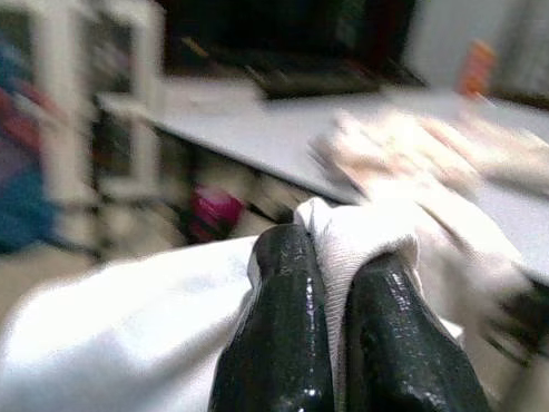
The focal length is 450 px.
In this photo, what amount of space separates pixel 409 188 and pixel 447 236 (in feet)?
0.330

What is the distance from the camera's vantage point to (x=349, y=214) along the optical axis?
0.287ft

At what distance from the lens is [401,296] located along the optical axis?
0.066 m

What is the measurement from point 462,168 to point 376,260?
0.638m

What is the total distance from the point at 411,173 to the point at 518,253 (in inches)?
6.58

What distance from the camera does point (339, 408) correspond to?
68 mm

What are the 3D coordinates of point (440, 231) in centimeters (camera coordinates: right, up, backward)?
(19.0, -2.9, -51.1)

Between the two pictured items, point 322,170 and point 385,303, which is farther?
point 322,170

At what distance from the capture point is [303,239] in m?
0.080

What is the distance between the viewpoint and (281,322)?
0.061 m

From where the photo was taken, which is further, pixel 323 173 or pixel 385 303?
pixel 323 173

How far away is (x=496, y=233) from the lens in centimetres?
49.6

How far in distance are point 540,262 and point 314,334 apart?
526mm

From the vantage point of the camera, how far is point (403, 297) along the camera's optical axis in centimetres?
6.6

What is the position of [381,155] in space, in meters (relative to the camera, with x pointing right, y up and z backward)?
(0.148, 0.070, -0.621)

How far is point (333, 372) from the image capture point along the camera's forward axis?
0.069m

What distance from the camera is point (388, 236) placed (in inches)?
3.10

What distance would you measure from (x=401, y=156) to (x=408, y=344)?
1.952 feet

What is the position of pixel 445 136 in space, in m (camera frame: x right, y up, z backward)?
(0.323, 0.131, -0.841)
